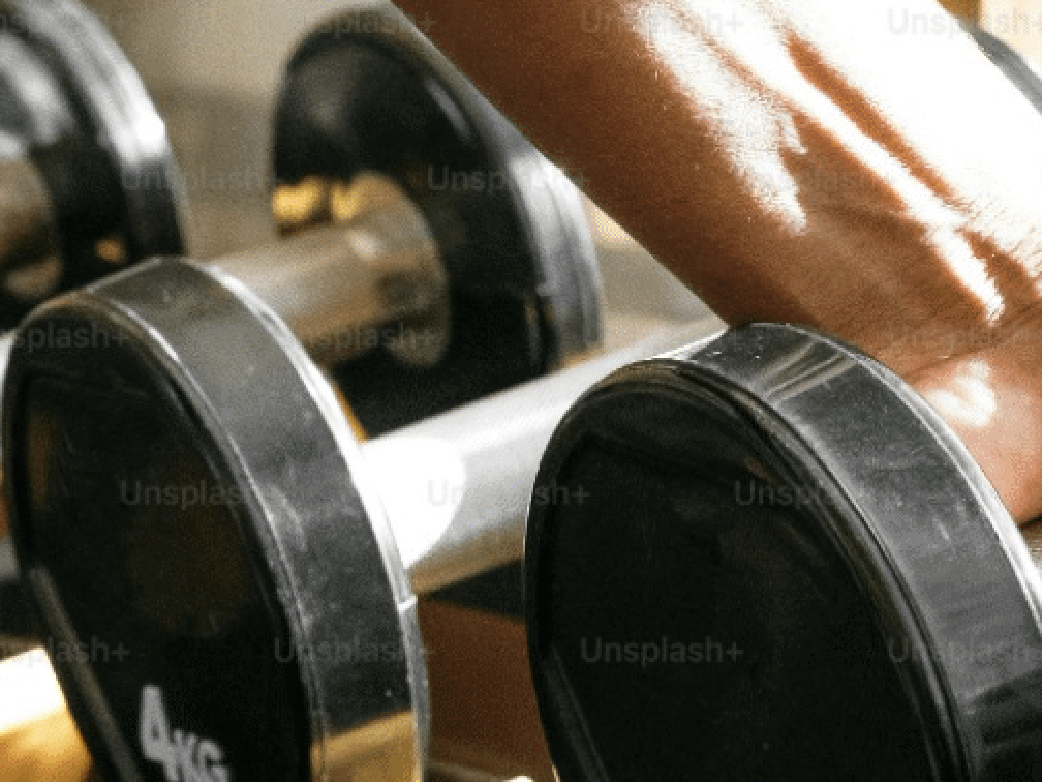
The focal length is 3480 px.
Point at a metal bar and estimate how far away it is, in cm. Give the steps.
Position in the image: (486, 466)
Edge pixels: (397, 540), (718, 321)
Apparent span = √((718 − 397)² + (540 − 321)²) = 389 px
Physical span ≈ 7.8 cm
Depth = focal length × physical span ÷ apparent span = 3480 × 7.8 ÷ 389 = 69.8 cm
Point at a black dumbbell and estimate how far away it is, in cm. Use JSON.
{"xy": [273, 580], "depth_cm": 62.8}
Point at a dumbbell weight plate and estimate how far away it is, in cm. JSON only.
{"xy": [811, 712], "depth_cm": 54.6}
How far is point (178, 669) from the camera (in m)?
0.664
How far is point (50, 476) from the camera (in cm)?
69.4
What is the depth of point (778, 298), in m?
0.589
